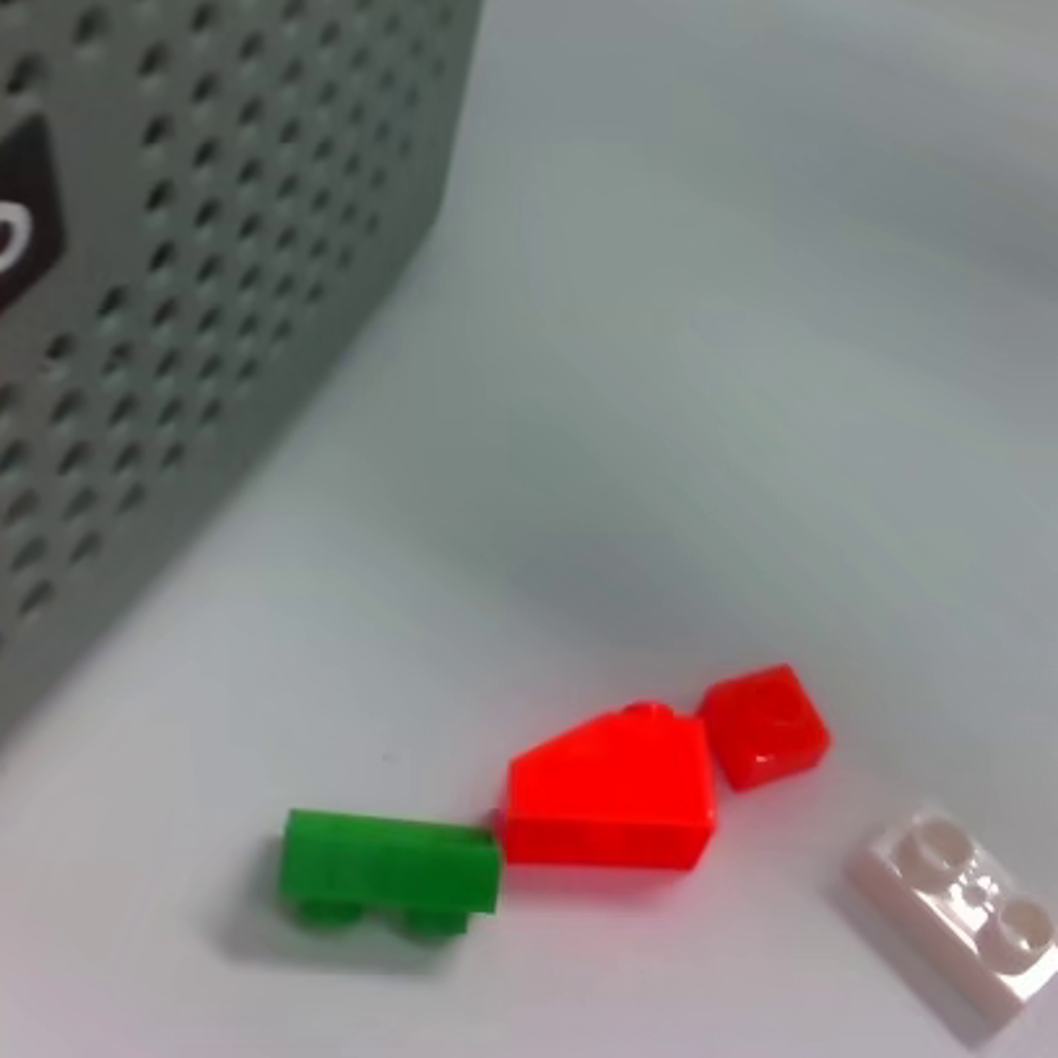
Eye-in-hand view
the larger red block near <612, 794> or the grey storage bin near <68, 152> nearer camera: the grey storage bin
